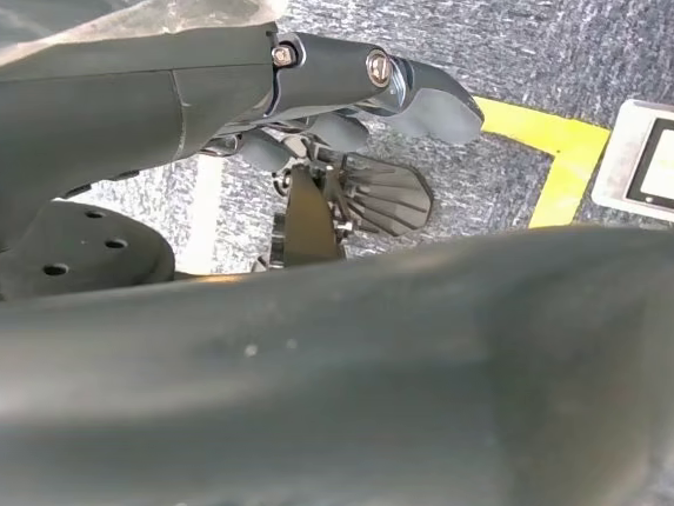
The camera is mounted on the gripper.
Q1. How far off is the surface at 572,73 from whoever took this picture?
1. 12.7 in
2. 37.9 in
3. 22.0 in
A1. 3.

Q2. How long would a straight line from the surface at 529,99 to the surface at 511,102 be?
1. 0.8 in
2. 0.4 in
3. 0.2 in
A2. 1.

Q3. please estimate depth for the surface at 529,99
1. 22.9 in
2. 15.9 in
A3. 1.

Q4. distance camera the surface at 415,48
1. 11.4 in
2. 24.1 in
3. 51.0 in
4. 5.4 in
A4. 2.

Q5. In this picture, how far from the camera is the surface at 501,47?
1. 22.7 in
2. 35.7 in
A5. 1.

